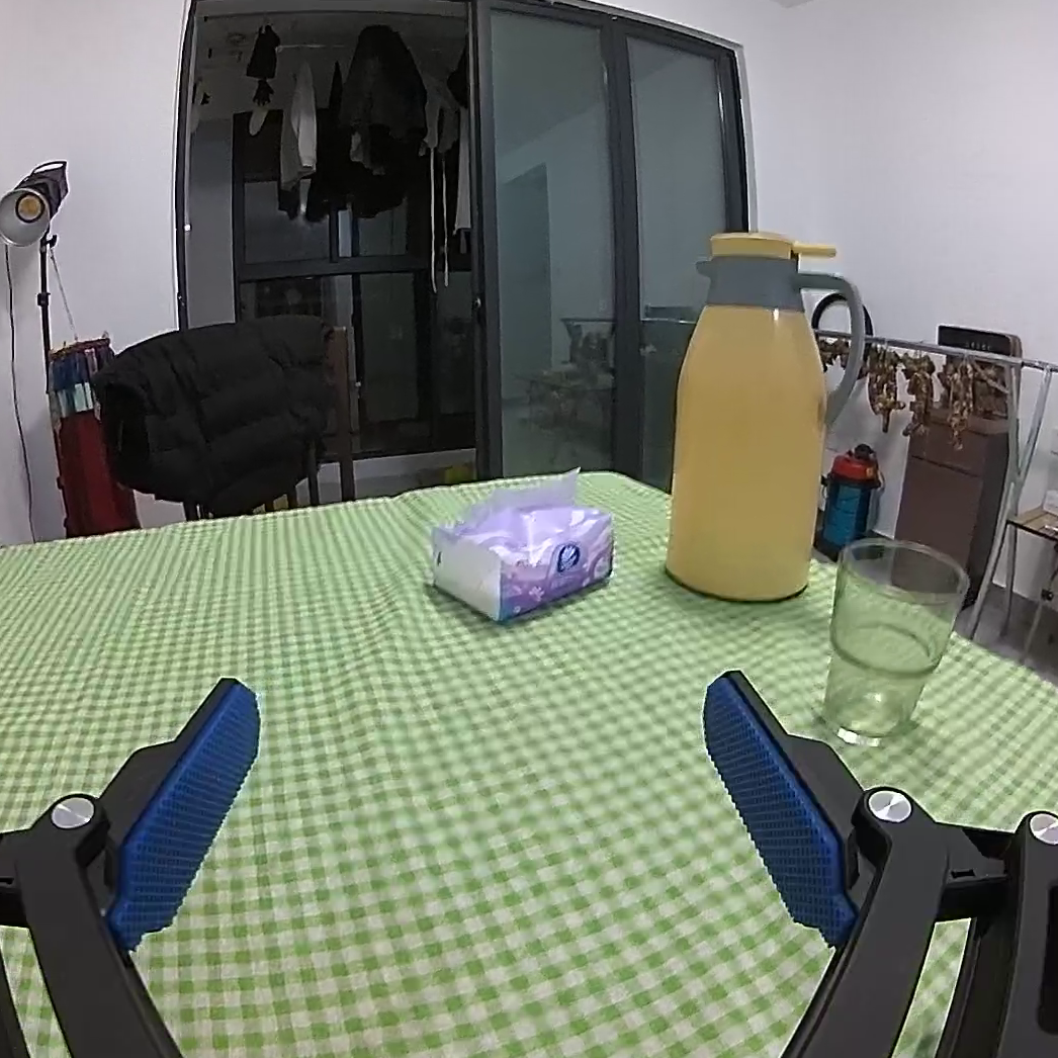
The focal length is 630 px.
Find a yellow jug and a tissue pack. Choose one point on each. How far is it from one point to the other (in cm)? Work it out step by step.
Yellow jug: at (752, 438), depth ≈ 45.8 cm
Tissue pack: at (524, 564), depth ≈ 46.5 cm
Offset in the image plane ≈ 20.5 cm
Depth offset = 46.5 − 45.8 = 0.7 cm
Total distance = √(offset in the image plane² + depth offset²) = √(20.5² + 0.7²) = 20.5 cm
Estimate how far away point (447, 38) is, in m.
2.429
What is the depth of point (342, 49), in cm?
247.9
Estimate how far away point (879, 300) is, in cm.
215.9
